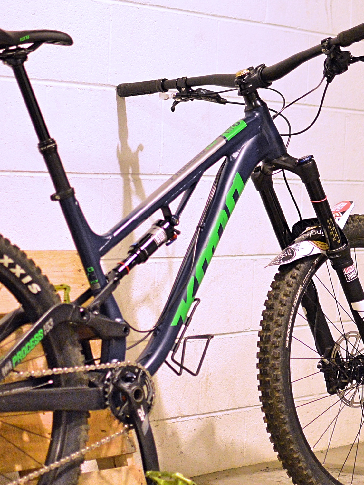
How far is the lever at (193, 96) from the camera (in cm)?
325.1
